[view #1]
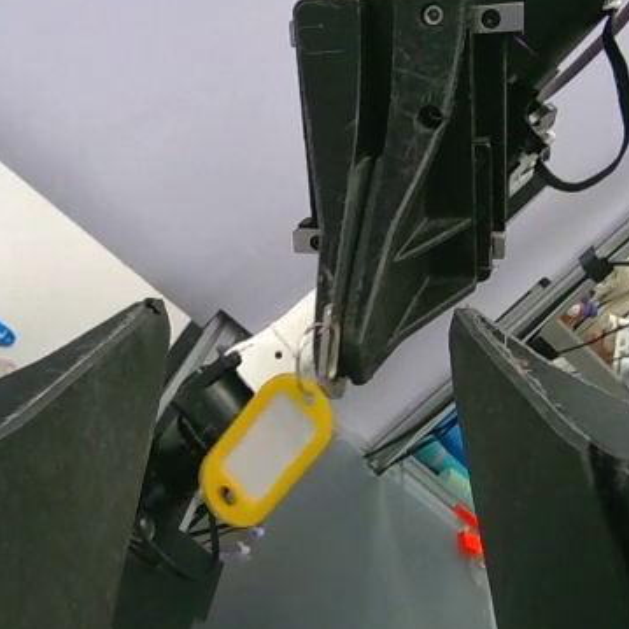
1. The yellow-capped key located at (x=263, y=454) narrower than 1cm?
No
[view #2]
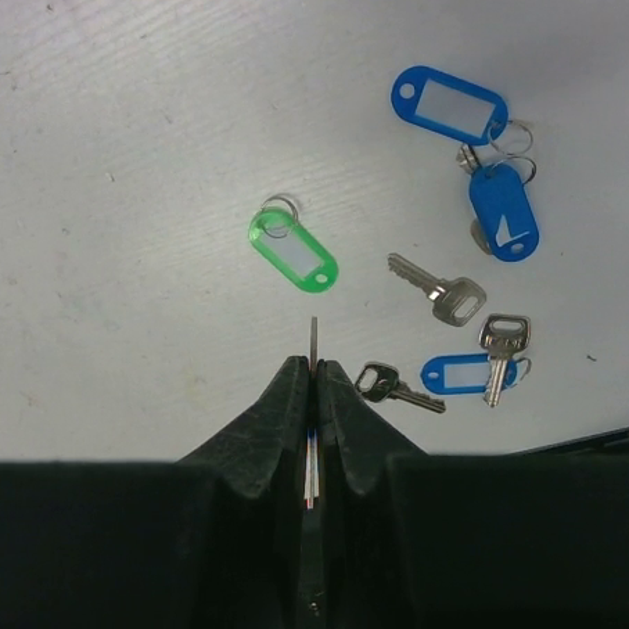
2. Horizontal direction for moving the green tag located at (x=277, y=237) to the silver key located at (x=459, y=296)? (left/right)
right
